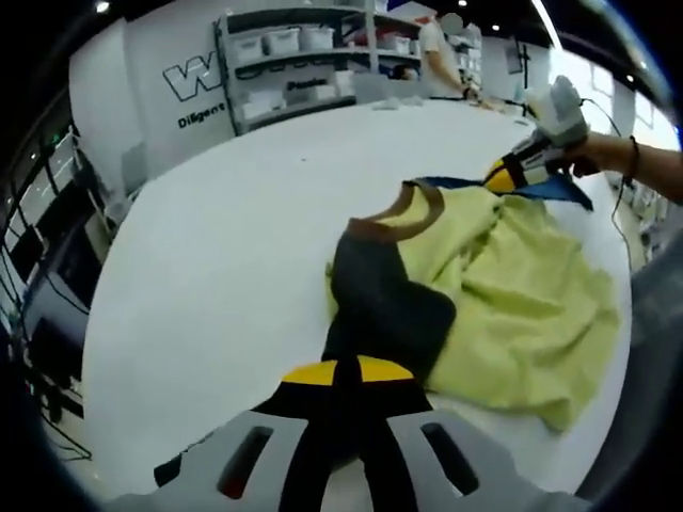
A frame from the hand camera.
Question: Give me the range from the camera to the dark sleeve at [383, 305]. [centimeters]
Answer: around 13.1 cm

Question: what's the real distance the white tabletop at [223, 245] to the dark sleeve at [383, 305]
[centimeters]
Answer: around 20.6 cm

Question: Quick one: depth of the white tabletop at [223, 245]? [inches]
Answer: around 9.6 in

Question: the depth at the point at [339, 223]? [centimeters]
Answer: around 24.7 cm

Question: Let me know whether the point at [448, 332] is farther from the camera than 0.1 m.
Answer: yep

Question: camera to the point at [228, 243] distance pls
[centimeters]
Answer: around 24.4 cm

